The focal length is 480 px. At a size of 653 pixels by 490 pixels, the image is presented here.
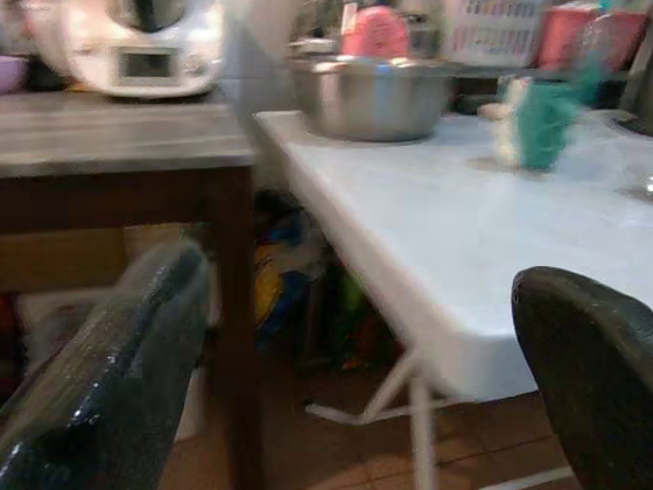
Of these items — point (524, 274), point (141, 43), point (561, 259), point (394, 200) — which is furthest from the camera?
point (141, 43)

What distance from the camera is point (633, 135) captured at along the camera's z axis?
0.79 meters

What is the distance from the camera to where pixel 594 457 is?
73mm

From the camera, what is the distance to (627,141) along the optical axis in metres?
0.75

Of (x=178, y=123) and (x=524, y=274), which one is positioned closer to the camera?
(x=524, y=274)

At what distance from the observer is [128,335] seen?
66mm

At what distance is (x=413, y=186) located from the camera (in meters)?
0.49

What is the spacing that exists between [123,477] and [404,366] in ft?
2.43

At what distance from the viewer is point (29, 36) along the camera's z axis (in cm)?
101.8

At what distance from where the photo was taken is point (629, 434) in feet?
0.21

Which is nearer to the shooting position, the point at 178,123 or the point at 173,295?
the point at 173,295

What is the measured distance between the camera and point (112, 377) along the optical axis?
0.200ft

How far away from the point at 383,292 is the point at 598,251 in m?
0.17

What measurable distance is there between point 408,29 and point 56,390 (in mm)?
957

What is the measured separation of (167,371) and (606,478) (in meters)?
0.07

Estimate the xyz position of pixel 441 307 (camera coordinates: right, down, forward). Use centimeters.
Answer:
(6.6, 3.6, 27.0)

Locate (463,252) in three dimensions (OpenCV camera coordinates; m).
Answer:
(0.099, 0.005, 0.342)

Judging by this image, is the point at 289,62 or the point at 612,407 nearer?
the point at 612,407

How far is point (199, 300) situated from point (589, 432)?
0.234 ft

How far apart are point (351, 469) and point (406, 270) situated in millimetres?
826

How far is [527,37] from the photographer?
969 millimetres

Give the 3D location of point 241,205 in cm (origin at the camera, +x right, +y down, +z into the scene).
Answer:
(-11.2, -5.2, 63.0)

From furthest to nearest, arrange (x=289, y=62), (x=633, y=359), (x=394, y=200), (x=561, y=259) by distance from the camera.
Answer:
(x=289, y=62)
(x=394, y=200)
(x=561, y=259)
(x=633, y=359)
